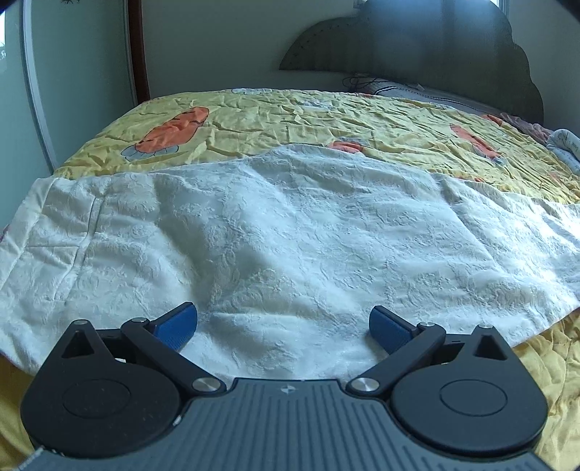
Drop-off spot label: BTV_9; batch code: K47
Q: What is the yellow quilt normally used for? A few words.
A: Keeping someone warm
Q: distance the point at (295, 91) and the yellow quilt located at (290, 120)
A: 258 mm
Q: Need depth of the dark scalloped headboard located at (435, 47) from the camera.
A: It's about 1054 mm away.
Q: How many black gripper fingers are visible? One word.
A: Two
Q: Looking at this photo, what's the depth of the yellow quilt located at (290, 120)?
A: Close to 415 mm.
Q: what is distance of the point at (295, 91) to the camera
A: I'd estimate 603 mm.
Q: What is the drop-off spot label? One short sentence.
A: The drop-off spot label is BTV_9.
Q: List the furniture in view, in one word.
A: Bed
